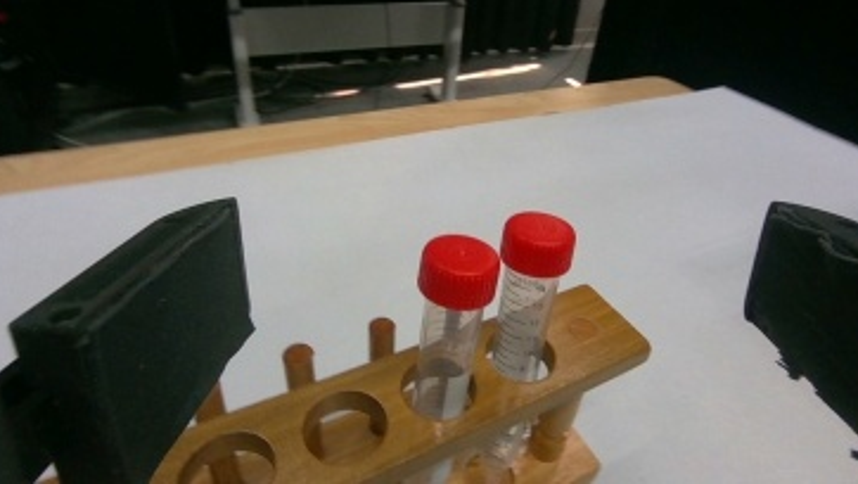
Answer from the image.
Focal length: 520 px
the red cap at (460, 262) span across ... 2.0 centimeters
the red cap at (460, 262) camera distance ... 13.1 centimeters
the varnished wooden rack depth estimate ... 20.6 centimeters
